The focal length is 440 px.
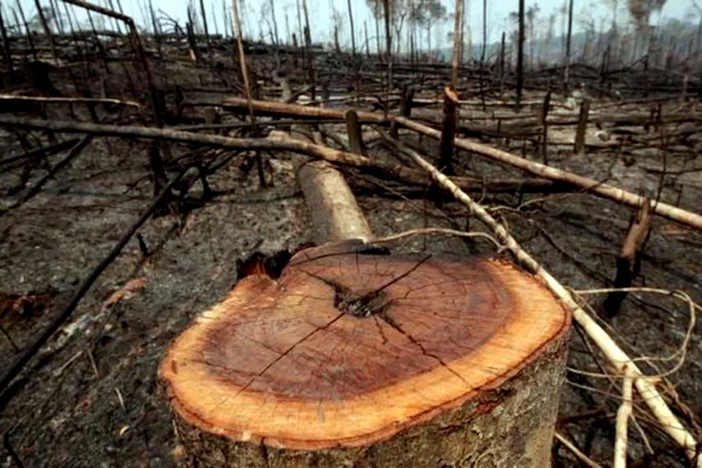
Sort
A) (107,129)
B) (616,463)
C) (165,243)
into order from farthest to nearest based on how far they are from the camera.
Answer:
(165,243) > (107,129) > (616,463)

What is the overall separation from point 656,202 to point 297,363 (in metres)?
3.37

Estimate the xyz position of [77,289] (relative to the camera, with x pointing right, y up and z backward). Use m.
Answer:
(-2.00, -0.40, -3.25)

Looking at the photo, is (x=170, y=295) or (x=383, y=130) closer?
(x=170, y=295)

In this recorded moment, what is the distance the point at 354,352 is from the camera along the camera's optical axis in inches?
49.1

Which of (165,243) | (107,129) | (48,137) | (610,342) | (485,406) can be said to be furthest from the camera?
(48,137)

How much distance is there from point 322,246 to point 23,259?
3.82m

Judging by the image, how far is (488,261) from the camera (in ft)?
5.57

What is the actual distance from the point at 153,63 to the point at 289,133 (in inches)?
424

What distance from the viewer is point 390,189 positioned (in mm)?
5035

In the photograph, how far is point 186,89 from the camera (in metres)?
11.2

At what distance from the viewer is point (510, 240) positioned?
2.92 metres

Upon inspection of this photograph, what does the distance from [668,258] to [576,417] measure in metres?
3.00

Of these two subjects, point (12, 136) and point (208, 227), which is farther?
point (12, 136)

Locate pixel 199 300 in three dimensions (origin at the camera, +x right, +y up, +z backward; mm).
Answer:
(-1248, -544, -3654)

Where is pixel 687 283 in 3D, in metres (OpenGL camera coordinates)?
(3.04, -0.45, -4.02)

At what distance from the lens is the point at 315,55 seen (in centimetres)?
2597

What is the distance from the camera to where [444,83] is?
16.4 meters

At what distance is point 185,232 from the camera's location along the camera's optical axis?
4.78 meters

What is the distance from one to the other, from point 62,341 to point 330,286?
8.71 feet

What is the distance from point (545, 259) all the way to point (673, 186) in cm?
384

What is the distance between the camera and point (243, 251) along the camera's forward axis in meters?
4.41
